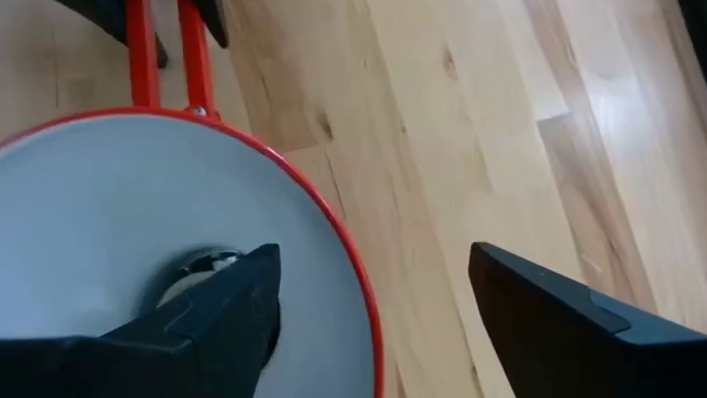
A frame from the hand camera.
**Question:** What's the 3D distance the point at column 614, row 184 to the point at column 477, row 248 (inches)? Format: JSON
**Answer:** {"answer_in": 8.8}

**Question:** Estimate depth: the point at column 477, row 248. In inches, please. Format: JSON
**Answer:** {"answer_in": 4.1}

**Question:** I'd like the distance from the camera to the point at column 102, row 79. In inches, please. Format: JSON
**Answer:** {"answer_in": 8.6}

**Question:** Find the depth of the point at column 469, row 245. In inches, please. Format: JSON
**Answer:** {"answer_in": 9.6}

**Question:** Depth estimate for the point at column 518, row 165, please. In inches, please. Format: JSON
**Answer:** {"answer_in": 10.1}

**Question:** I need to know: is the point at column 614, row 184 over 20 in from the camera? Format: JSON
**Answer:** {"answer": false}

